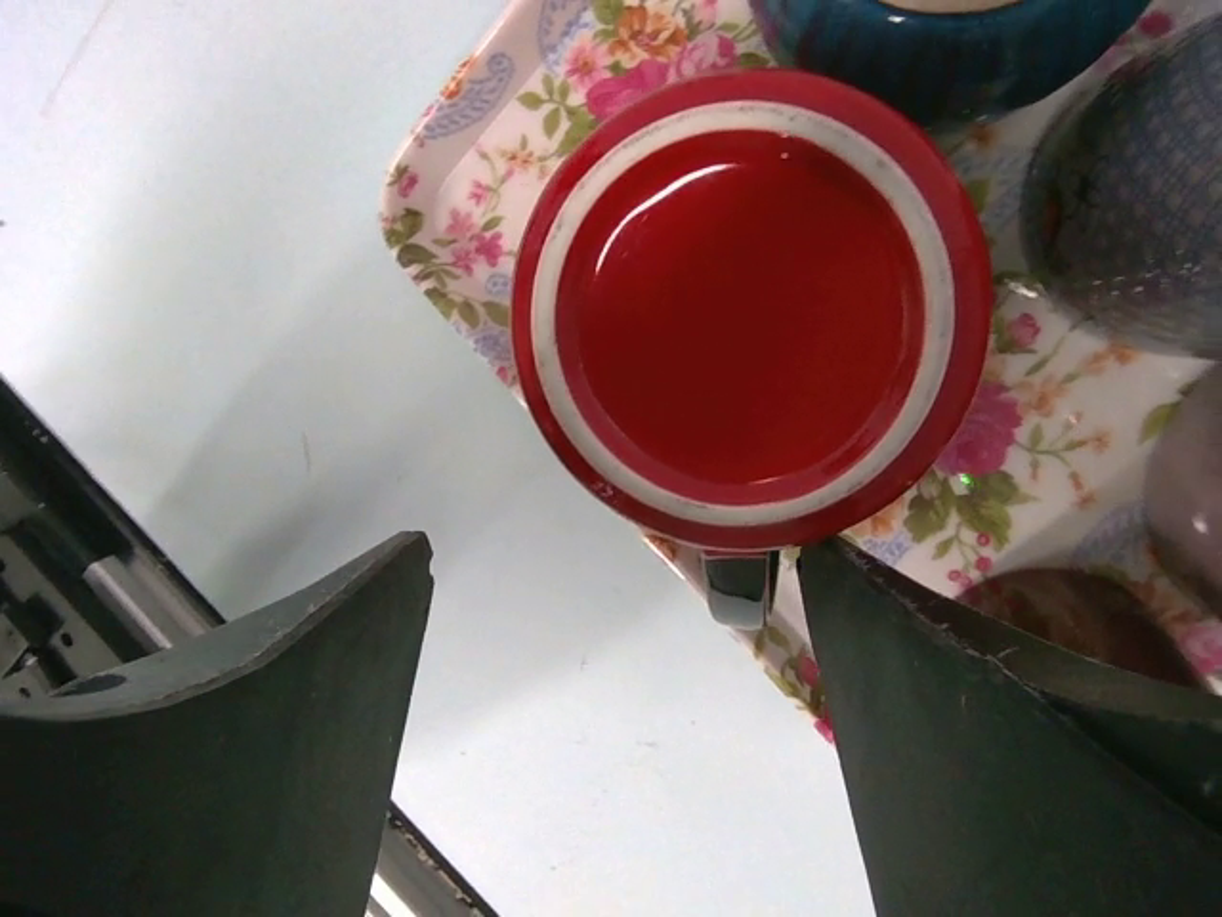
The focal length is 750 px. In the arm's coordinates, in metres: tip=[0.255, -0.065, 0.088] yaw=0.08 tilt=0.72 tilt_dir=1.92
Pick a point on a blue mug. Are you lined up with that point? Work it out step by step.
Blue mug: pixel (948, 62)
Spot straight below the gripper: (676, 469)
Gap right in the picture ≈ 0.059 m
Gap up in the picture ≈ 0.091 m
Picture right, in the arm's axes = (cos(yaw), sin(yaw)) = (cos(0.08), sin(0.08)) = (0.997, 0.080)
Picture up, in the arm's axes = (-sin(yaw), cos(yaw)) = (-0.080, 0.997)
Move = gap right × picture right + gap up × picture up = 0.059 × (0.997, 0.080) + 0.091 × (-0.080, 0.997) = (0.052, 0.095) m
Goal = tip + move = (0.255, -0.065) + (0.052, 0.095) = (0.307, 0.030) m
Length of the move = √(0.052² + 0.095²) = 0.108 m
Lined up (within 0.02 m)? 0.108 ≥ 0.02, so no
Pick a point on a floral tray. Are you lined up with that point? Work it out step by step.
Floral tray: pixel (1037, 482)
Spot straight below the gripper: (676, 469)
Gap right in the picture ≈ 0.097 m
Gap up in the picture ≈ 0.001 m
Picture right, in the arm's axes = (cos(yaw), sin(yaw)) = (cos(0.08), sin(0.08)) = (0.997, 0.080)
Picture up, in the arm's axes = (-sin(yaw), cos(yaw)) = (-0.080, 0.997)
Move = gap right × picture right + gap up × picture up = 0.097 × (0.997, 0.080) + 0.001 × (-0.080, 0.997) = (0.097, 0.009) m
Goal = tip + move = (0.255, -0.065) + (0.097, 0.009) = (0.352, -0.056) m
Length of the move = √(0.097² + 0.009²) = 0.097 m
Lined up (within 0.02 m)? 0.097 ≥ 0.02, so no
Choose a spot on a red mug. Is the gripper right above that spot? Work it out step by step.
Red mug: pixel (753, 281)
Spot straight below the gripper: (676, 469)
Gap right in the picture ≈ 0.027 m
Gap up in the picture ≈ 0.051 m
Picture right, in the arm's axes = (cos(yaw), sin(yaw)) = (cos(0.08), sin(0.08)) = (0.997, 0.080)
Picture up, in the arm's axes = (-sin(yaw), cos(yaw)) = (-0.080, 0.997)
Move = gap right × picture right + gap up × picture up = 0.027 × (0.997, 0.080) + 0.051 × (-0.080, 0.997) = (0.023, 0.053) m
Goal = tip + move = (0.255, -0.065) + (0.023, 0.053) = (0.278, -0.012) m
Length of the move = √(0.023² + 0.053²) = 0.058 m
Lined up (within 0.02 m)? 0.058 ≥ 0.02, so no
